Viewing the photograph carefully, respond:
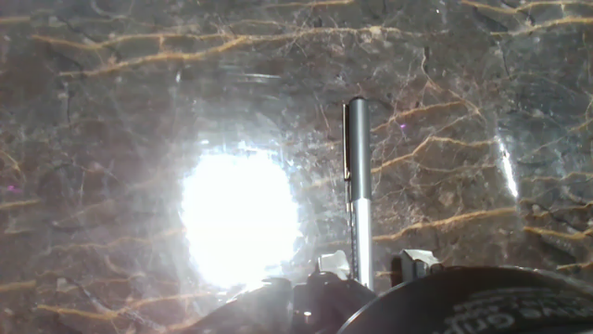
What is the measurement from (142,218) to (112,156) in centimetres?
3.8

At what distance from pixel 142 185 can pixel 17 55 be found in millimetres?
103

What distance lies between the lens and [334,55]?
0.253m

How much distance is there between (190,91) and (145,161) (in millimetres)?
47

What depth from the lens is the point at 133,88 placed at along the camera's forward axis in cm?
23.5

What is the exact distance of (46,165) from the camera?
220 millimetres

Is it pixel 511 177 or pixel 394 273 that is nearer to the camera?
pixel 394 273

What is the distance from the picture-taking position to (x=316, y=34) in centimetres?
25.5

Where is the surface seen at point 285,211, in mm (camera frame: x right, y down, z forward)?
(-9, 23, 226)

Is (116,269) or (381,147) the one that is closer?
(116,269)

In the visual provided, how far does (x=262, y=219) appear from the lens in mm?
224

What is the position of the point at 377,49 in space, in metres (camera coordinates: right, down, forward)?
(0.046, -0.073, 0.257)

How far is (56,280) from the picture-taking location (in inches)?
8.13

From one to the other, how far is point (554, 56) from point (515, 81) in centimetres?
3.4

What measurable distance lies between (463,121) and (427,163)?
0.119 ft

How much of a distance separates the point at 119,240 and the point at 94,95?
82 millimetres

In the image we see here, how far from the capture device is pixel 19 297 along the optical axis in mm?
203

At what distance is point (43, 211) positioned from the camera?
0.703 feet

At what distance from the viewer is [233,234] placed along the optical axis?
22.1 centimetres

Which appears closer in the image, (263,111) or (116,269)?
(116,269)

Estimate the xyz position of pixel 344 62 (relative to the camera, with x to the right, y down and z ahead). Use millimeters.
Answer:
(25, -64, 253)
